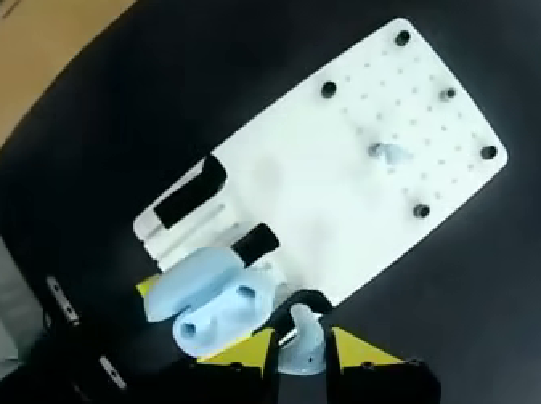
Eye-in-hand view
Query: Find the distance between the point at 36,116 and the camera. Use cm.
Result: 29.9 cm.
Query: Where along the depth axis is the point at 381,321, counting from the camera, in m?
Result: 0.265 m.
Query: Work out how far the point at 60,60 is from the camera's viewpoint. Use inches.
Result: 11.6 in.
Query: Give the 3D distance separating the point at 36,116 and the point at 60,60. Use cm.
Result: 6.5 cm.
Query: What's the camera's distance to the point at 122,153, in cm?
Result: 28.6 cm.
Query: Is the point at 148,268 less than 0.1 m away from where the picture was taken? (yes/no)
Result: No.
